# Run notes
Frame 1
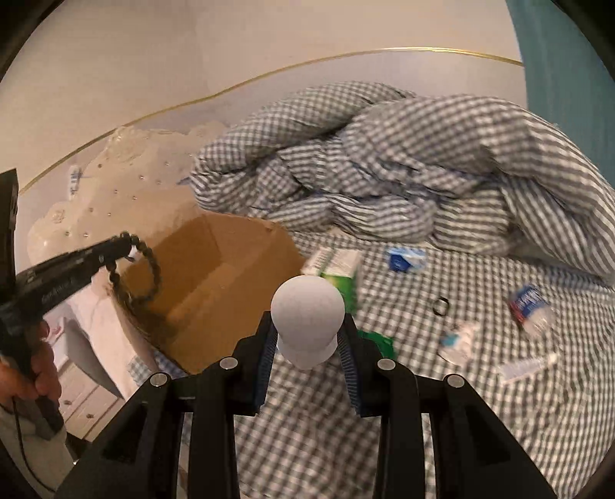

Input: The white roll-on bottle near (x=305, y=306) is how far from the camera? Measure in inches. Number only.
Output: 4.4
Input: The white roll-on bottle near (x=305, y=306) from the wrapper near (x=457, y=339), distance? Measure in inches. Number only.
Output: 10.6
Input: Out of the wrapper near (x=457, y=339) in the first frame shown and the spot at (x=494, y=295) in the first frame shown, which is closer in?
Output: wrapper near (x=457, y=339) in the first frame shown
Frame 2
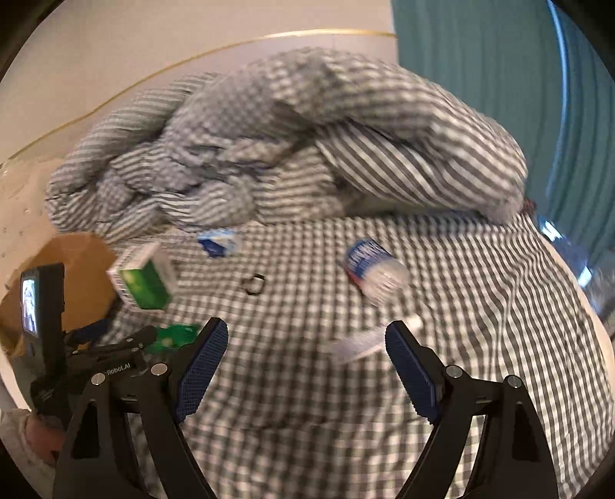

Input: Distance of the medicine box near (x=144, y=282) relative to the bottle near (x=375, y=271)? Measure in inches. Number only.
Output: 12.6
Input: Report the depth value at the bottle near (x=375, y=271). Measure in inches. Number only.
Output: 11.3
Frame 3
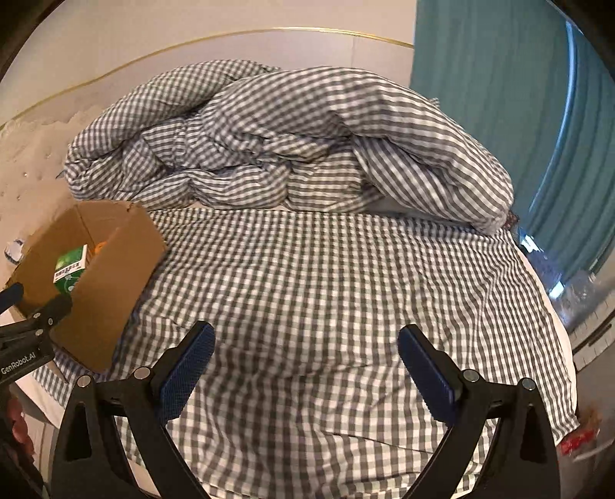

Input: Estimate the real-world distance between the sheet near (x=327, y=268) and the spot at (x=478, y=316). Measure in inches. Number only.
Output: 11.6
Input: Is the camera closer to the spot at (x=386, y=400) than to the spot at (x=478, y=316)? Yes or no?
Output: Yes.
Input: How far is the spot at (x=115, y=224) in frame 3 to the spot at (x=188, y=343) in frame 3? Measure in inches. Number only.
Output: 17.9
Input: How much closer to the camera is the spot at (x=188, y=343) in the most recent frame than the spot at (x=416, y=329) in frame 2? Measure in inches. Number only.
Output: 6.6
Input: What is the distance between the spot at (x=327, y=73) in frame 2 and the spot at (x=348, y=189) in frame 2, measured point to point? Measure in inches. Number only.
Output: 8.6
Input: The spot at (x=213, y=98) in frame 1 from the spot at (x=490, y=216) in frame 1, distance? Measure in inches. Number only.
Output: 75.5
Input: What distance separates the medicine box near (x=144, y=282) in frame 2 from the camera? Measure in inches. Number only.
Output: 11.2
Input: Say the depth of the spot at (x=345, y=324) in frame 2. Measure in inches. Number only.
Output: 11.4
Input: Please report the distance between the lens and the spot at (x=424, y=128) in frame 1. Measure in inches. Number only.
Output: 13.8
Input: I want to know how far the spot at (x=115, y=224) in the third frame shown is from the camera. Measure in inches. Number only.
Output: 14.3
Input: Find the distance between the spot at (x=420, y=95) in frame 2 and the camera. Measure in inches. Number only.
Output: 8.0
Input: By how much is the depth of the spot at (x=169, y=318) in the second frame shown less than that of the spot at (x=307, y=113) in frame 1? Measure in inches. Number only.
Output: 6.5
